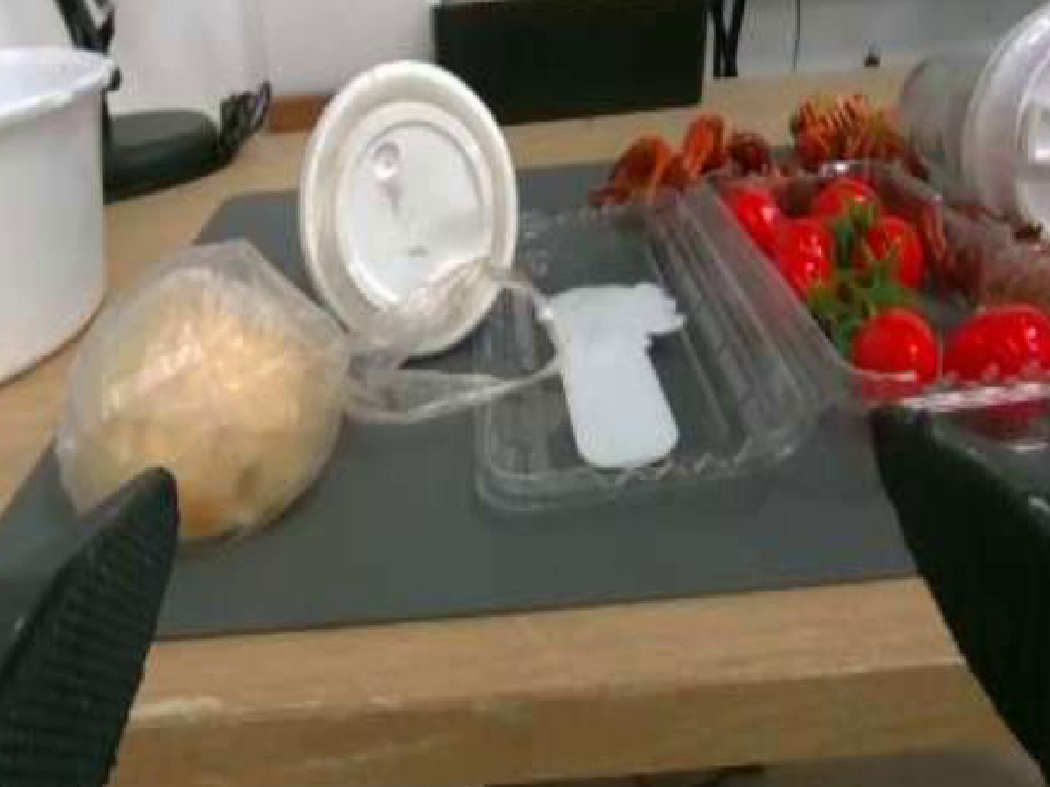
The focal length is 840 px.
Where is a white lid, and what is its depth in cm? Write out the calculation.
Location: (407, 171)
Edge pixels: (299, 232), (503, 138)
Span in pixels = sqrt((503 - 299)^2 + (232 - 138)^2) = 225 px
Actual span: about 8.8 cm
Distance = focal length * actual span / span in pixels = 840 * 8.8 / 225 = 32.9 cm
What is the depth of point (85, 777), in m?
0.092
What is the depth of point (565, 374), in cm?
32.1
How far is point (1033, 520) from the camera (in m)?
0.085
